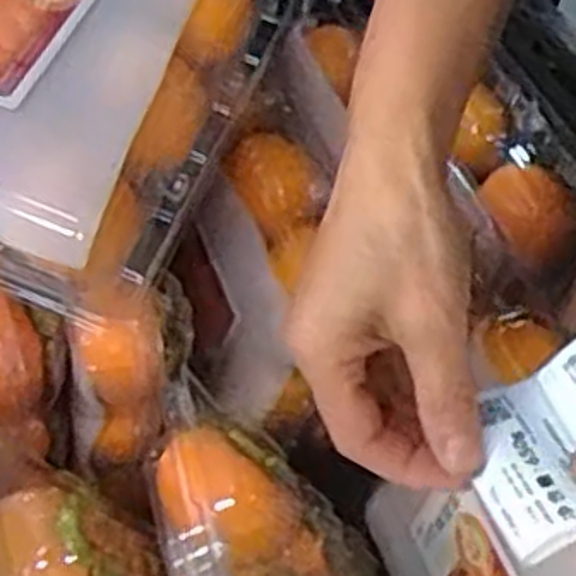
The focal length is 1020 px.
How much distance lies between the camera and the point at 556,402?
37.5 cm

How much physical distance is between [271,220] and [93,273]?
12.0 cm

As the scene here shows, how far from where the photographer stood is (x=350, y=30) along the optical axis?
20.89 inches

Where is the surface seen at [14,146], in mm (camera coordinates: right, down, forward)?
(-100, -52, 367)

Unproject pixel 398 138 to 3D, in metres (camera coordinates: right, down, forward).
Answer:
(0.038, -0.053, 0.355)

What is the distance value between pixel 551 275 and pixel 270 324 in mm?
129

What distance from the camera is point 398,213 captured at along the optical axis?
0.352 metres

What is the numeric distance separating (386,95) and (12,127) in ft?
0.453

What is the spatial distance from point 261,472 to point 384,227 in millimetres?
112

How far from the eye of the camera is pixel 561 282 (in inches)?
17.91

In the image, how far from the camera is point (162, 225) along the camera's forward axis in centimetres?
40.0

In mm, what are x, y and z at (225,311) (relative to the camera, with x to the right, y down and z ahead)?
(-31, 10, 500)

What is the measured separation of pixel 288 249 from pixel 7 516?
166mm

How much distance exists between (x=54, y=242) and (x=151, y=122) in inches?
2.59

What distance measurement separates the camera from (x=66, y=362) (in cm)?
41.9

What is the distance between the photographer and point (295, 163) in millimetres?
467

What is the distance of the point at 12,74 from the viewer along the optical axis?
0.387m

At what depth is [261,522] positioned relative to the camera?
1.314ft
